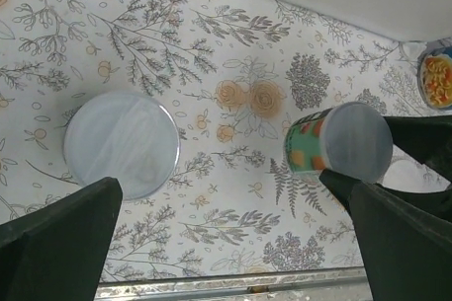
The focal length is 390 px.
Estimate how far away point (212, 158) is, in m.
0.374
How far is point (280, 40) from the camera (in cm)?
40.9
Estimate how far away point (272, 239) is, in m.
0.405
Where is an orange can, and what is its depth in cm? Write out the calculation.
Pixel: (306, 143)
Endpoints: (285, 143), (390, 141)
Size in pixels = sqrt((390 - 285)**2 + (143 - 141)**2) = 105 px
Physical size ~ 8.8 cm
Depth = focal length * physical size / size in pixels = 390 * 8.8 / 105 = 32.7 cm
